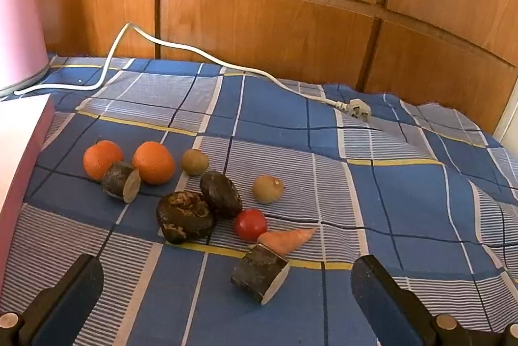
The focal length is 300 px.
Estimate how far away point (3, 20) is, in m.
0.336
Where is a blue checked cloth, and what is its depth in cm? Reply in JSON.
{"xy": [380, 196], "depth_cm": 29.7}
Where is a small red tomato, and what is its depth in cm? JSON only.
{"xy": [251, 224], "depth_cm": 23.1}
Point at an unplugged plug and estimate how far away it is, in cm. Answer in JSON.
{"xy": [356, 108], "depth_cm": 40.9}
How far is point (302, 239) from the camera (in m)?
0.233
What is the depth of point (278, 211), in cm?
27.0
